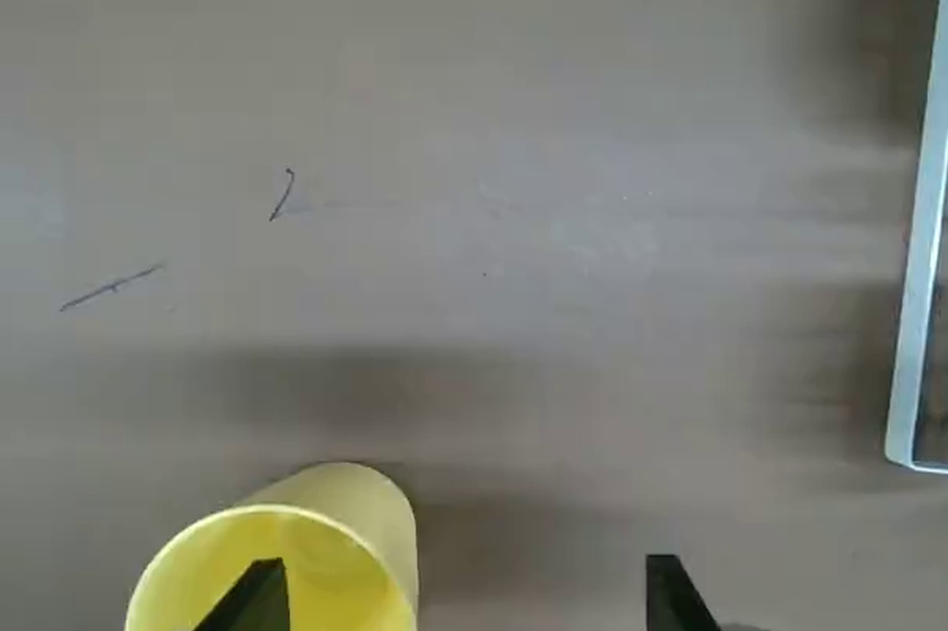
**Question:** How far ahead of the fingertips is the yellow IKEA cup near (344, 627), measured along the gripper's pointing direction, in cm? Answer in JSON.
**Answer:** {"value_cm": 5.3}

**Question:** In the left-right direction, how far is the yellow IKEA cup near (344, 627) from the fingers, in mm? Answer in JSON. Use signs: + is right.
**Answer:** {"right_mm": -49}

